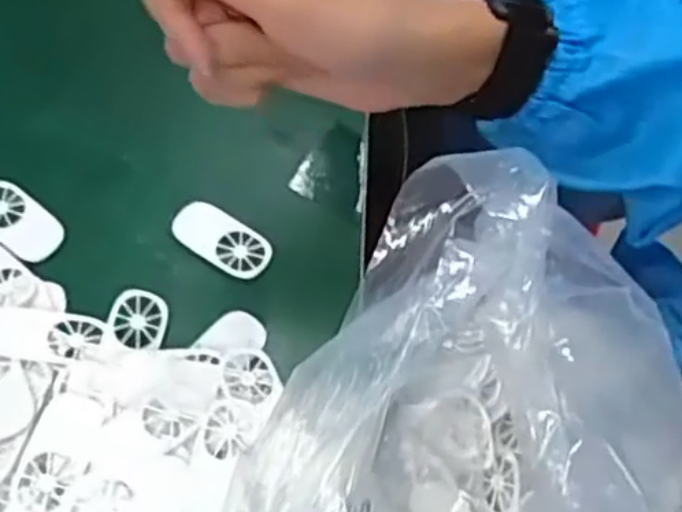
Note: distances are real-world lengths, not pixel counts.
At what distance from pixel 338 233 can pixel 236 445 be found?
140mm

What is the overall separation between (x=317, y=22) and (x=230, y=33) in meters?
0.040

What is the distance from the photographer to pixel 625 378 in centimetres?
40.9

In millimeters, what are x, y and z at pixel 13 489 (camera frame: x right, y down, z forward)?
(-149, 106, 386)

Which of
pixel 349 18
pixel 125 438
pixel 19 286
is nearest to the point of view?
pixel 349 18

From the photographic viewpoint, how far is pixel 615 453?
407mm

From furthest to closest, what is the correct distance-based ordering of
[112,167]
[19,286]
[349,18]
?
[112,167]
[19,286]
[349,18]

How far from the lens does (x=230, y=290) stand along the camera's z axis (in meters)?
0.454

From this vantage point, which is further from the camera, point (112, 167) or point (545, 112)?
point (112, 167)

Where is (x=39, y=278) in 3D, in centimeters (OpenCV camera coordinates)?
(-16.1, 1.2, 45.0)

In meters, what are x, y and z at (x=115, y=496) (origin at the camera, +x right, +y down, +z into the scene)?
(-0.101, 0.108, 0.380)

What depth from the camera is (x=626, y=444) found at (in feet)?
1.335

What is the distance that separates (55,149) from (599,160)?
0.308m

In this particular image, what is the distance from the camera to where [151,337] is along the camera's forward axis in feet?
1.420

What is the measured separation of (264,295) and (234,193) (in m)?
0.069

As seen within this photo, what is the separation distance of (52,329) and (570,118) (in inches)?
11.03

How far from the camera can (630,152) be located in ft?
1.350

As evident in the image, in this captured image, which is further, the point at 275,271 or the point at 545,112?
the point at 275,271

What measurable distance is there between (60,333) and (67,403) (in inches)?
1.56

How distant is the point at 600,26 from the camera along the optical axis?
0.381m

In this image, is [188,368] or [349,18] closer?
[349,18]

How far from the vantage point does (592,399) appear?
409mm

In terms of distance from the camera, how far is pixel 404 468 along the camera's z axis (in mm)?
402
